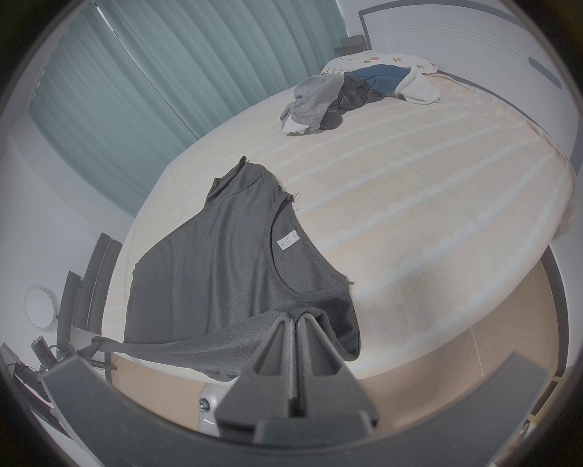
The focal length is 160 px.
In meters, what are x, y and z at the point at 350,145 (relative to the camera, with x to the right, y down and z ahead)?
(0.125, -0.186, 0.295)

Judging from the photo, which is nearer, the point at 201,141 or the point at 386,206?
the point at 386,206

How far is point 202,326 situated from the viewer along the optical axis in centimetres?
21.0

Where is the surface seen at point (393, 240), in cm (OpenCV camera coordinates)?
(12.7, 0.9, 17.4)

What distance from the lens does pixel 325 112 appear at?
323 millimetres

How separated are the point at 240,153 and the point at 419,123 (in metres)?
0.518

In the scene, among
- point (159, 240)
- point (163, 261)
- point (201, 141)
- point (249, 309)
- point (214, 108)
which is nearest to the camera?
point (249, 309)

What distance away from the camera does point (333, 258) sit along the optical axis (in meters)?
0.195

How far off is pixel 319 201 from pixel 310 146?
18.2 cm

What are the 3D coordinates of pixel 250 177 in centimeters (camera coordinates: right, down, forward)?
(-9.4, -12.9, 34.7)

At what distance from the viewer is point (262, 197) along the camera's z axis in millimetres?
297

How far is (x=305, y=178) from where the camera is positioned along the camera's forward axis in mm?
290

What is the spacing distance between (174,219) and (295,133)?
46.7 cm

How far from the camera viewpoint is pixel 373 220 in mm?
198

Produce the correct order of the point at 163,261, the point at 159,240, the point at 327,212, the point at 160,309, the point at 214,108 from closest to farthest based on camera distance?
the point at 327,212, the point at 160,309, the point at 163,261, the point at 159,240, the point at 214,108

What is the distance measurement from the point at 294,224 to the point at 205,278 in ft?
0.609

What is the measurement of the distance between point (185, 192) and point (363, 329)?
0.657 metres

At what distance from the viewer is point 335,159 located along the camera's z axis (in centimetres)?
28.8

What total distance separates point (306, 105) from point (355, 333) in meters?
0.452

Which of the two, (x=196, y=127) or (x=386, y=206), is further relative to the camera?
(x=196, y=127)

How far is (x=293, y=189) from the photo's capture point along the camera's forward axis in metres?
0.287

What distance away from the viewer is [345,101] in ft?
1.181
